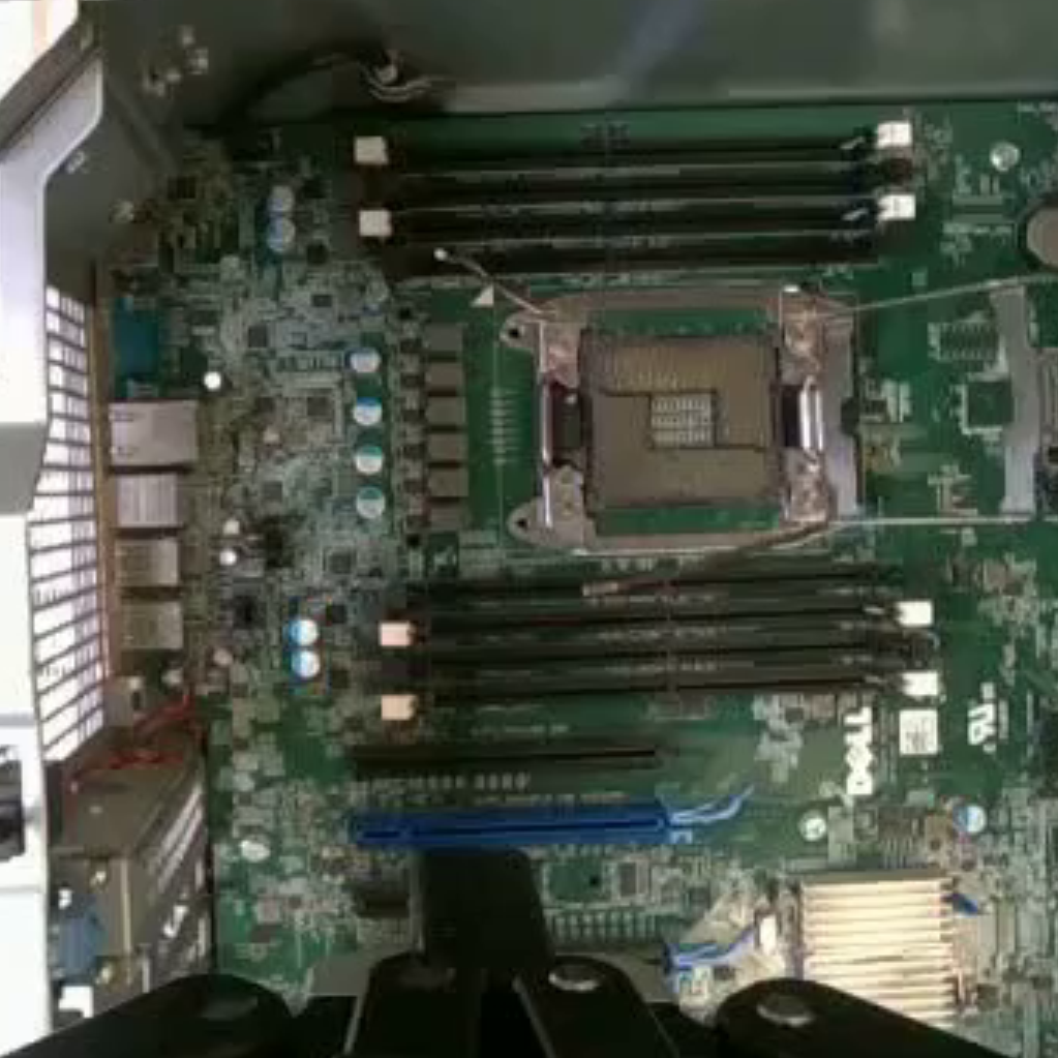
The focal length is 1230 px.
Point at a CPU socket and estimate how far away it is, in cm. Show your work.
Location: (696, 435)
Opposite edges: (541, 424), (832, 415)
Size in the image = √((832 − 541)² + (424 − 415)²) = 291 px
Actual size ≈ 8.4 cm
Depth = focal length × actual size ÷ size in the image = 1230 × 8.4 ÷ 291 = 35.5 cm
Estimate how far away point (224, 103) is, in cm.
33.2
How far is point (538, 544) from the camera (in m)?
0.358
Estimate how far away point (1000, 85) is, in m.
0.344
